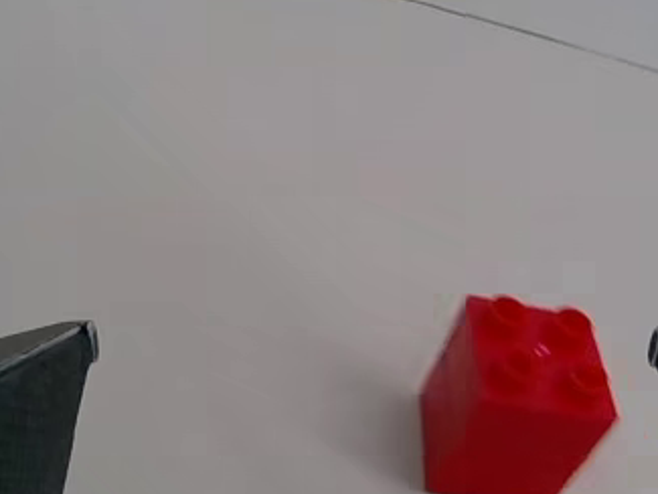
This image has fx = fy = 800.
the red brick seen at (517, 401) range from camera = 16.6 cm
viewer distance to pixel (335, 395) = 19.9 cm
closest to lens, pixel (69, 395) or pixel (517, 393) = pixel (69, 395)
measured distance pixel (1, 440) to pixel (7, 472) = 0.3 cm
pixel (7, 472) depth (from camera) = 7.2 cm
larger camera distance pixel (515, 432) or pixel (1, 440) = pixel (515, 432)
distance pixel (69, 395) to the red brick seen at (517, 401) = 10.3 cm
